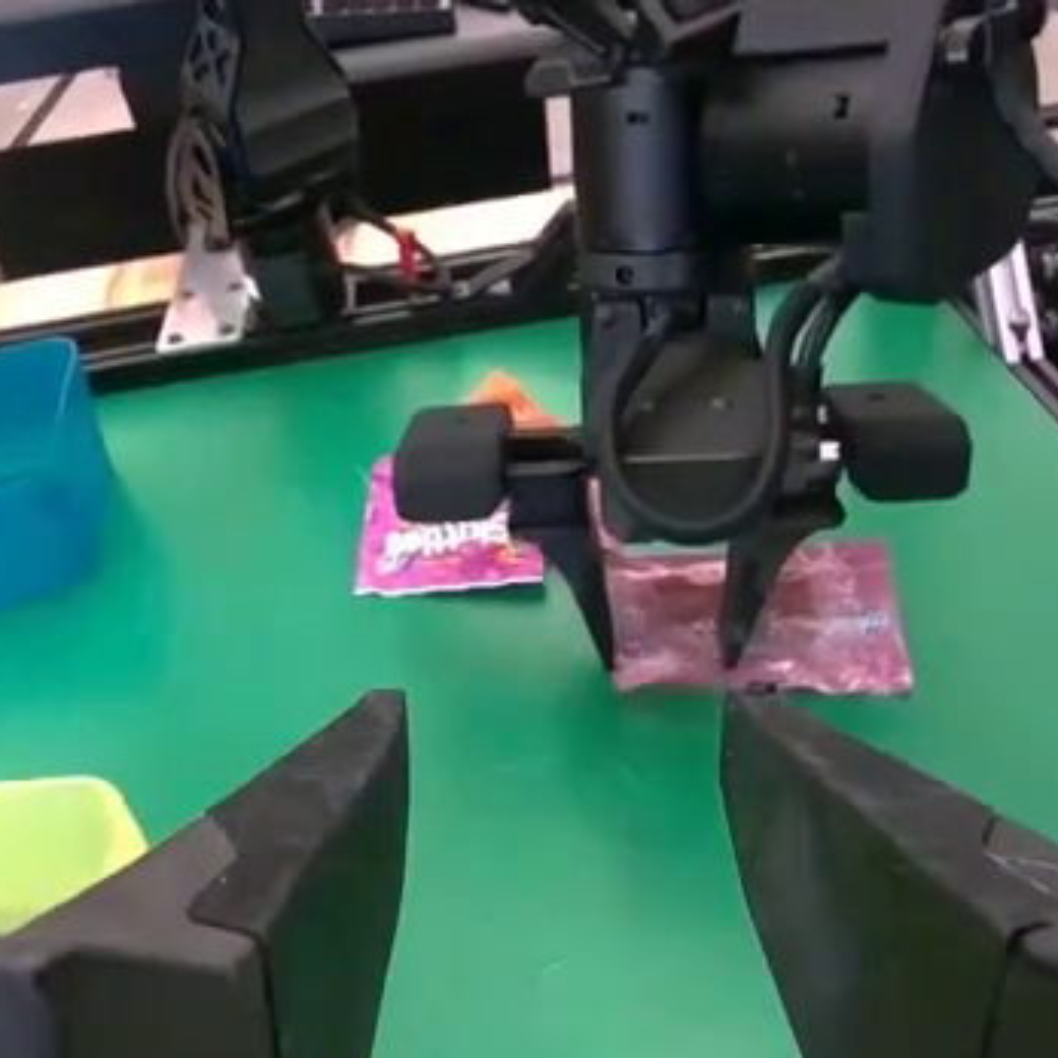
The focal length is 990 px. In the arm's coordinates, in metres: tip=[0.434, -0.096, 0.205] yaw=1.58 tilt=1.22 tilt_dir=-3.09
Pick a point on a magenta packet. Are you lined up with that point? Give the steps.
Magenta packet: at (425, 559)
Where the gripper would land, going straight down: below the image
Offset right in the image ≈ -0.055 m
Offset up in the image ≈ 0.256 m
Image right, in the arm's axes = (cos(yaw), sin(yaw)) = (cos(1.58), sin(1.58)) = (-0.009, 1.000)
Image up, in the arm's axes = (-sin(yaw), cos(yaw)) = (-1.000, -0.009)
Move = offset right × image right + offset up × image up = -0.055 × (-0.009, 1.000) + 0.256 × (-1.000, -0.009) = (-0.256, -0.057) m
Target = tip + move = (0.434, -0.096) + (-0.256, -0.057) = (0.178, -0.153) m
Length of the move = √((-0.256)² + (-0.057)²) = 0.262 m
Lined up (within 0.02 m)? 0.262 ≥ 0.02, so no
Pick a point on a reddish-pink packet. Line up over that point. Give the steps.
Reddish-pink packet: at (824, 650)
Where the gripper would land, going straight down: below the image
Offset right in the image ≈ 0.098 m
Offset up in the image ≈ 0.188 m
Image right, in the arm's axes = (cos(yaw), sin(yaw)) = (cos(1.58), sin(1.58)) = (-0.009, 1.000)
Image up, in the arm's axes = (-sin(yaw), cos(yaw)) = (-1.000, -0.009)
Move = offset right × image right + offset up × image up = 0.098 × (-0.009, 1.000) + 0.188 × (-1.000, -0.009) = (-0.189, 0.096) m
Target = tip + move = (0.434, -0.096) + (-0.189, 0.096) = (0.245, 0.000) m
Length of the move = √((-0.189)² + 0.096²) = 0.212 m
Lined up already (within 0.02 m)? 0.212 ≥ 0.02, so no
